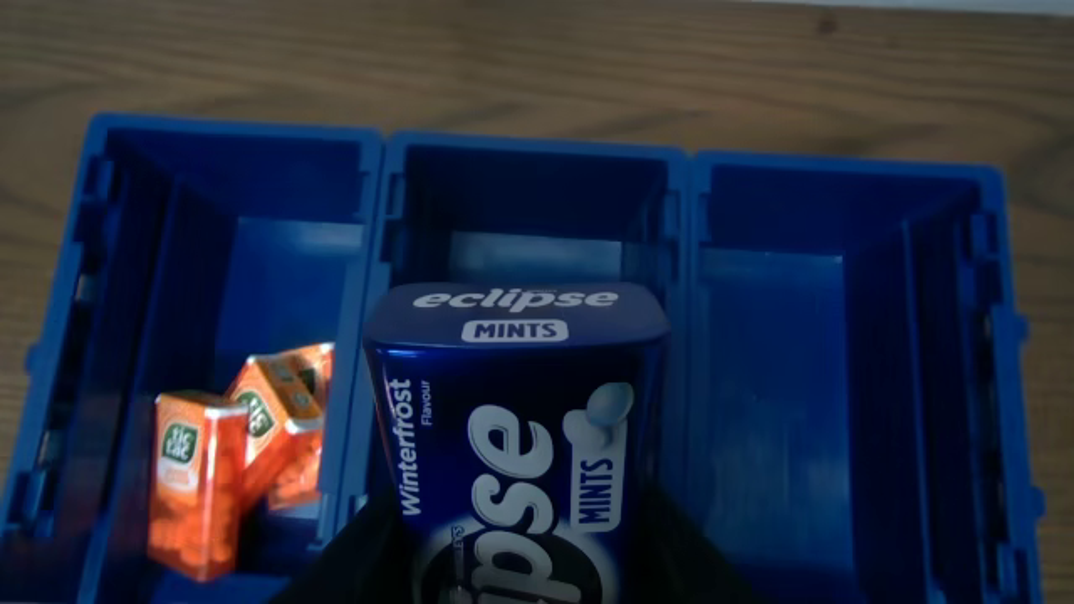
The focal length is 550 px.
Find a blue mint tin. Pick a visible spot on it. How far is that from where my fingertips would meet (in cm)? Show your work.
Where the fingertips would meet: at (535, 476), depth ≈ 9.9 cm
Blue mint tin: at (510, 426), depth ≈ 6.4 cm
Ahead = object depth − fingertip depth = 6.4 − 9.9 = -3.5 cm
Right of the fingertips ≈ -0.3 cm
Down from the fingertips ≈ -1.7 cm
Total distance = √(ahead² + right² + down²) = √((-3.5)² + (-0.3)² + (-1.7)²) = 3.9 cm
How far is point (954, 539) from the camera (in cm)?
17.6
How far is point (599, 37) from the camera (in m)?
0.28
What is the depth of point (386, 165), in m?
0.18
